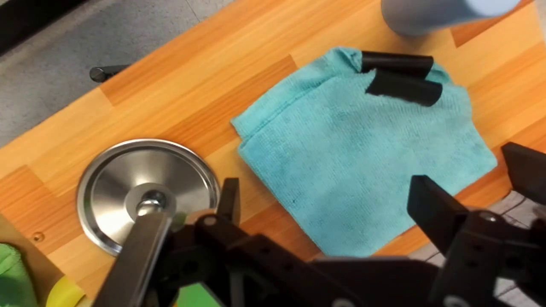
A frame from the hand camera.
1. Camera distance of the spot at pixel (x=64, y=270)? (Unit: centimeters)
The spot at pixel (x=64, y=270) sits 24.0 cm from the camera.
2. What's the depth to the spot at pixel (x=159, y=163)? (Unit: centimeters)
Seen from the camera, the spot at pixel (x=159, y=163) lies at a depth of 22.4 cm.
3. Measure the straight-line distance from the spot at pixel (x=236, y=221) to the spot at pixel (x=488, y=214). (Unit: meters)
The vector from the spot at pixel (x=236, y=221) to the spot at pixel (x=488, y=214) has a length of 0.100 m.
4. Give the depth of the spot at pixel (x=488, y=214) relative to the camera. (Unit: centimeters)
The spot at pixel (x=488, y=214) lies at roughly 11.7 cm from the camera.
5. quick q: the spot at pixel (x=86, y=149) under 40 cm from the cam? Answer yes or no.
yes
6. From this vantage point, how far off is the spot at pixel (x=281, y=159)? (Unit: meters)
Relative to the camera, the spot at pixel (x=281, y=159) sits at a depth of 0.236 m.
